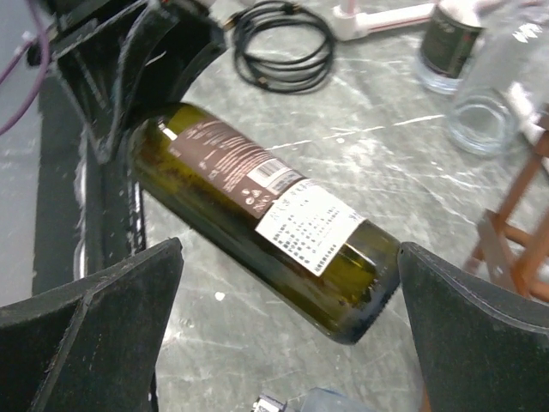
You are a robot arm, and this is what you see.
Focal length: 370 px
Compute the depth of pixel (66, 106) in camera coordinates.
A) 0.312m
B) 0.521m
B

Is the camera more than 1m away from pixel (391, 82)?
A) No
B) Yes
A

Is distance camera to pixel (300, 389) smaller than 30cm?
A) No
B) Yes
A

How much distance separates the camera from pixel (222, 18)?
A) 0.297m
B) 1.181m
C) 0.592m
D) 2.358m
C

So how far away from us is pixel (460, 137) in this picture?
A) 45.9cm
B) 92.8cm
A

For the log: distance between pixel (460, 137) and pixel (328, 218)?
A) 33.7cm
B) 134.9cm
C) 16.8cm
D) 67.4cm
A

